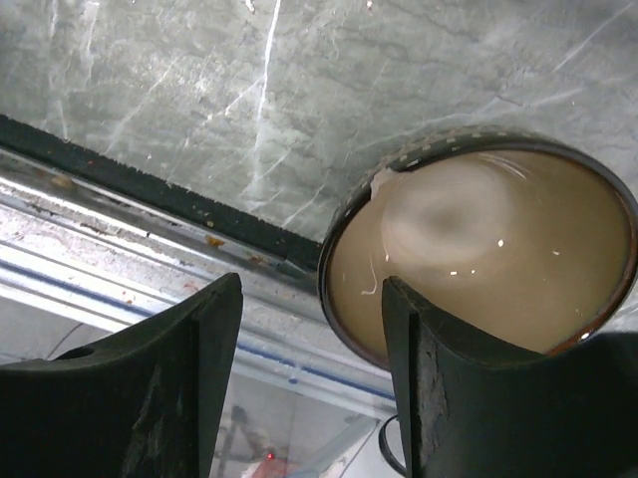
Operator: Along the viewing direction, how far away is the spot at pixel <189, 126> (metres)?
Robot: Approximately 0.175 metres
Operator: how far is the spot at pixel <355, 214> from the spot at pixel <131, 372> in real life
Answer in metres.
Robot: Approximately 0.082 metres
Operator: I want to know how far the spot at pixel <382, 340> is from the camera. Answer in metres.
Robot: Approximately 0.170 metres
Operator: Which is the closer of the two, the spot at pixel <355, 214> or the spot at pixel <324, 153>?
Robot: The spot at pixel <355, 214>
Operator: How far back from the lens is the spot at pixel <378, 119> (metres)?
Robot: Approximately 0.170 metres
